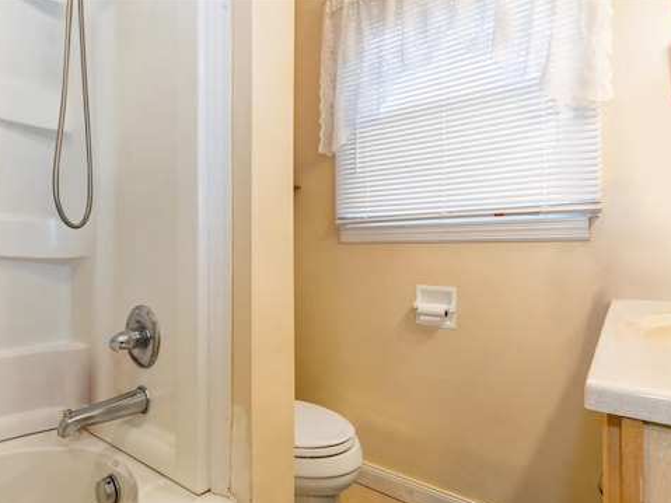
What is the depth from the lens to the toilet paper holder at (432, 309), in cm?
152.1
